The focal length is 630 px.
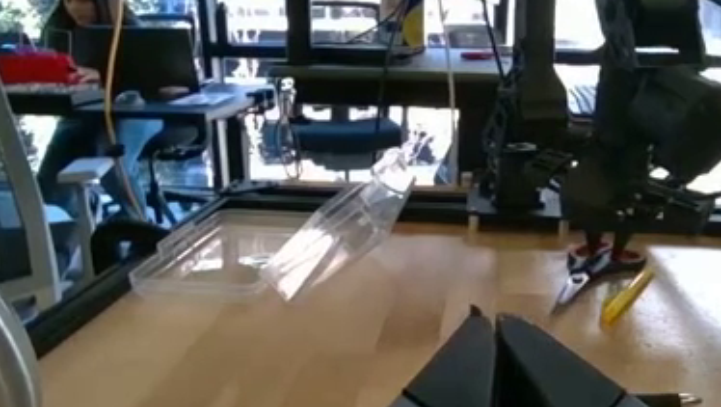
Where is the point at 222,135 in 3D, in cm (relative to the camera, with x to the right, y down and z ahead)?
(-58.1, -28.7, 280.6)

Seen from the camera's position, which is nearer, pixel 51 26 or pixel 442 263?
pixel 442 263

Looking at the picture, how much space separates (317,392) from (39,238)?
1555 mm

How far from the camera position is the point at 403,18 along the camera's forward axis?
1.507 meters

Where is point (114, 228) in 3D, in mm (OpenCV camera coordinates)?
(-263, 28, 712)

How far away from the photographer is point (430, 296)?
593 millimetres

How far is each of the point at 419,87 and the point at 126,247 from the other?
2.186ft

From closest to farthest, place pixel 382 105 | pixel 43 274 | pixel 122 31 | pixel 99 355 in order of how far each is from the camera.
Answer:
pixel 99 355, pixel 382 105, pixel 43 274, pixel 122 31

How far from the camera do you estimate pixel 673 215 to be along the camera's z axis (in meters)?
0.544

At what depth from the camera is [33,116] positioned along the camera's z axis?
2638mm

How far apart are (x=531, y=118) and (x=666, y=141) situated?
0.218 meters

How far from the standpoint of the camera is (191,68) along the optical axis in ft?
8.974

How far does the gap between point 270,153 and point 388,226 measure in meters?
2.288

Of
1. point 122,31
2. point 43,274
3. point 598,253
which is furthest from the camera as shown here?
point 122,31

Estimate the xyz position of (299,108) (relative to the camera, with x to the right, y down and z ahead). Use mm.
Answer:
(-117, -190, 1303)

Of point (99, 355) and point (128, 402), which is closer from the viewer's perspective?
point (128, 402)

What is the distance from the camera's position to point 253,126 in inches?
116.89

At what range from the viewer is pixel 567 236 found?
2.450 ft

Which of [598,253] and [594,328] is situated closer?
[594,328]

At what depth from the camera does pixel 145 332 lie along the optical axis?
1.756 ft

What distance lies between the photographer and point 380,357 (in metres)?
0.484

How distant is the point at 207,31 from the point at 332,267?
3.243m

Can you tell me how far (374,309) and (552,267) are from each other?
21.5 cm
